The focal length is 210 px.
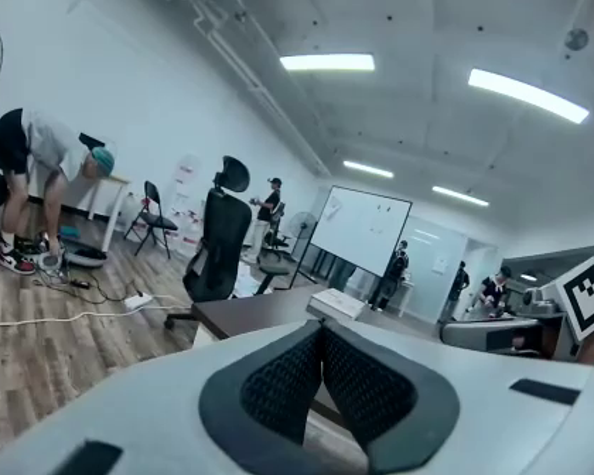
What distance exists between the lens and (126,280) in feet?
5.183

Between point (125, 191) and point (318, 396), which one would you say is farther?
point (125, 191)

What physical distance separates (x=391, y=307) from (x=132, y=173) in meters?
5.466

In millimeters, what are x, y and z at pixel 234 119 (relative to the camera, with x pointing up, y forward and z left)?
(2014, 3307, 1120)

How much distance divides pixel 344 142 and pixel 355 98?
154.4 cm

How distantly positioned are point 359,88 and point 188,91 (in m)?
2.847

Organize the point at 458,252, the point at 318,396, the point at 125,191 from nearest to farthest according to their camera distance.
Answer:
1. the point at 318,396
2. the point at 125,191
3. the point at 458,252

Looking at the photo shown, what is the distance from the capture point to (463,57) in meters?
1.642

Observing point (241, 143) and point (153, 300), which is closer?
point (153, 300)

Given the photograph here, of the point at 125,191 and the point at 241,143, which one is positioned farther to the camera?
the point at 241,143

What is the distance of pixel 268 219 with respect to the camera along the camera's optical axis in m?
3.968

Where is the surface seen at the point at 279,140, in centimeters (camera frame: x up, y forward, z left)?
(212.9, 441.6, 41.4)

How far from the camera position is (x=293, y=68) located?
2.222 m

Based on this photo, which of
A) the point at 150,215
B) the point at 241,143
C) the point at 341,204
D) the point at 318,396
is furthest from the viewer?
the point at 241,143

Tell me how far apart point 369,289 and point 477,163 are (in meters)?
3.880

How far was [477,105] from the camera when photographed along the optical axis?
2223 mm

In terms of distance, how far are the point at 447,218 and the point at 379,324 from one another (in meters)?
5.080

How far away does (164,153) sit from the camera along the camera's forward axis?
2.630 metres

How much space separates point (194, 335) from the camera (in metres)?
1.427

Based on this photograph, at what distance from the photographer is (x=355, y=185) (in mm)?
5724

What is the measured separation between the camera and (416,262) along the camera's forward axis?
476.3 centimetres

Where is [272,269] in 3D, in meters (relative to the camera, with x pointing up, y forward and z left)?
(-0.207, 1.386, 0.160)

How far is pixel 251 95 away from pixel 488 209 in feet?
19.476
